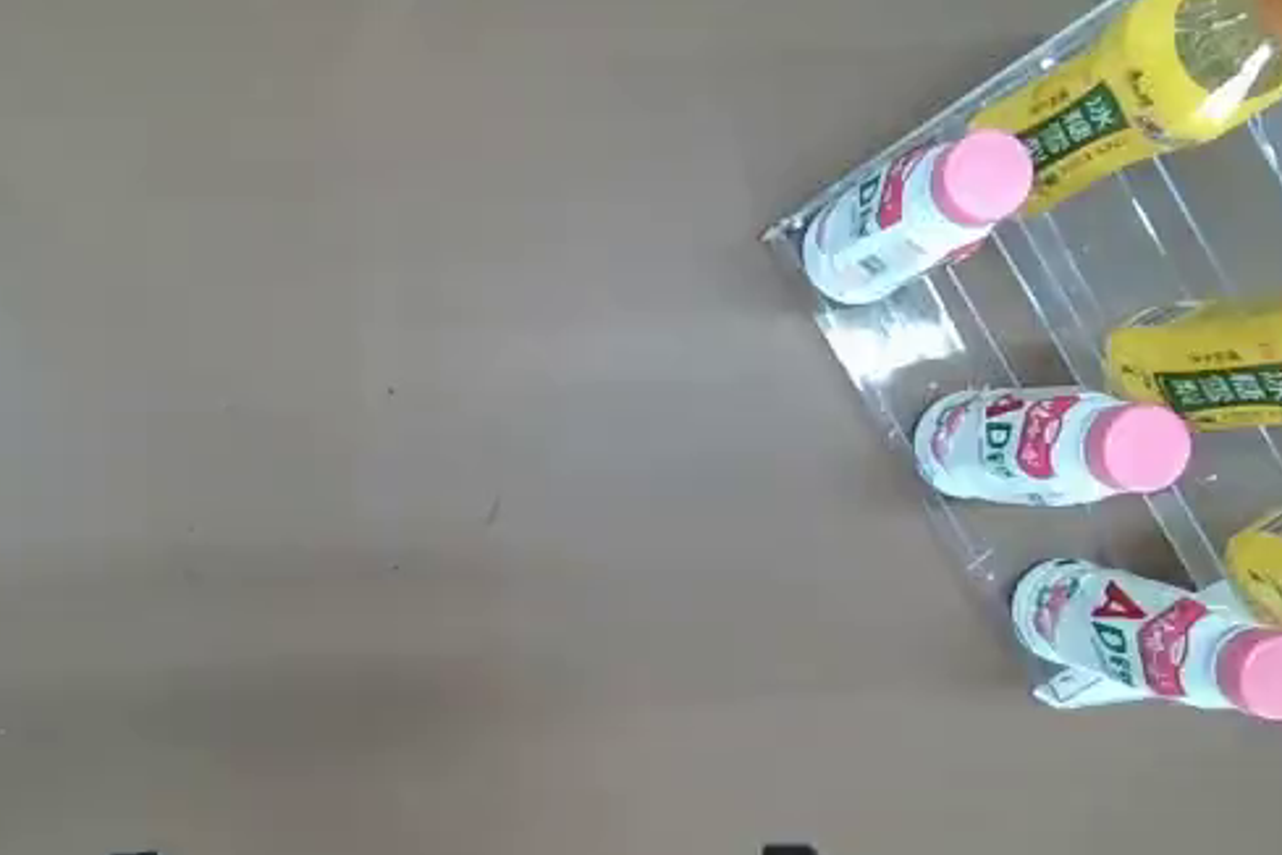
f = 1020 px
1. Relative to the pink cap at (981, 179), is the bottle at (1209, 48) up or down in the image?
up
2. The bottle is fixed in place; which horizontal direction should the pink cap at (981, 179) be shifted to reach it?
right
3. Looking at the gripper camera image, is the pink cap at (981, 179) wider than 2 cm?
yes
